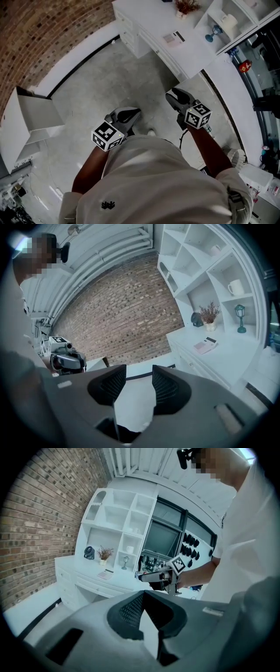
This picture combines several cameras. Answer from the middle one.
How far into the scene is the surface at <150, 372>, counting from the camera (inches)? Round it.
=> About 50 in.
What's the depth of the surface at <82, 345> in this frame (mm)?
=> Close to 1406 mm.
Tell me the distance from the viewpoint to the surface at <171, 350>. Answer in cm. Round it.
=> About 103 cm.
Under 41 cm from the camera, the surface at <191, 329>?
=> no
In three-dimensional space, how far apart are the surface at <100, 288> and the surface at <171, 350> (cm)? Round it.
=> I'd say 189 cm.
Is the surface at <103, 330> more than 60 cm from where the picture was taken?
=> yes
